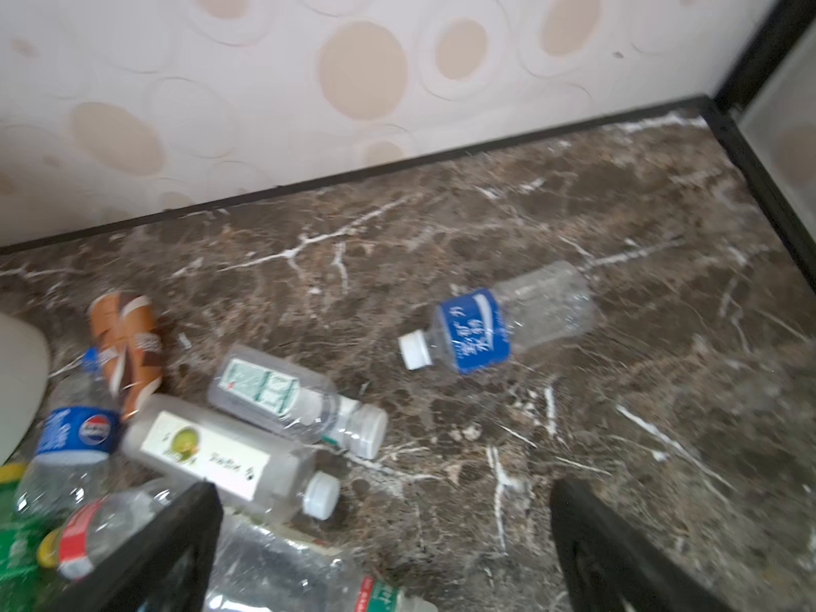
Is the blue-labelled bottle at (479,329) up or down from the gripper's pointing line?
down

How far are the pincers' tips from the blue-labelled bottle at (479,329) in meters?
0.204 m

